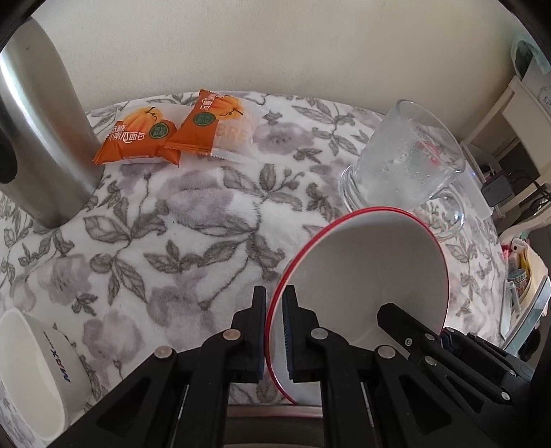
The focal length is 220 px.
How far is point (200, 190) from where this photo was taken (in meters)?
0.19

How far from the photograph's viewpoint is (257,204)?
0.20 meters

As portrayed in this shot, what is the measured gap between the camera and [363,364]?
6.3 centimetres

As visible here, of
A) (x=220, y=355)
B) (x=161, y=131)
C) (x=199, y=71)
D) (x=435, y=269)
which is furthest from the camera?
(x=199, y=71)

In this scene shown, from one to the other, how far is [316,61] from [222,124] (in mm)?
218

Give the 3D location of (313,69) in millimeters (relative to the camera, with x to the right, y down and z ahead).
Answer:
(63, -252, 289)

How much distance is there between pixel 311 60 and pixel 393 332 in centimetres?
36.5

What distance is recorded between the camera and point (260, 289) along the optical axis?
0.357ft

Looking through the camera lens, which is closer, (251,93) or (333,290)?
(333,290)

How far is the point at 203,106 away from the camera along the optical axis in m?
0.20

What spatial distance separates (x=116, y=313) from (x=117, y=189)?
0.410 ft

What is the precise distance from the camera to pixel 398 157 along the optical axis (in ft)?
0.47

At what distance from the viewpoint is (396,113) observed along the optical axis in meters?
0.13

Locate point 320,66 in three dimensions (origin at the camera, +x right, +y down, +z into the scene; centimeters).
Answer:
(7.4, -25.6, 28.3)

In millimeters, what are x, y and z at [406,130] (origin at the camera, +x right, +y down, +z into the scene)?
(94, -69, 128)

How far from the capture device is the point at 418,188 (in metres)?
0.15

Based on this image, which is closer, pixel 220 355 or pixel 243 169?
pixel 220 355

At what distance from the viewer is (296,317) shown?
89 millimetres

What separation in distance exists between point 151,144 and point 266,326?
0.19 metres

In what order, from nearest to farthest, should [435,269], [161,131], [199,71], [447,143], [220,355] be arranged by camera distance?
1. [220,355]
2. [435,269]
3. [447,143]
4. [161,131]
5. [199,71]

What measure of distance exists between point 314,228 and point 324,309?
3.14 inches

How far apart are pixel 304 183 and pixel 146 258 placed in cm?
16.5
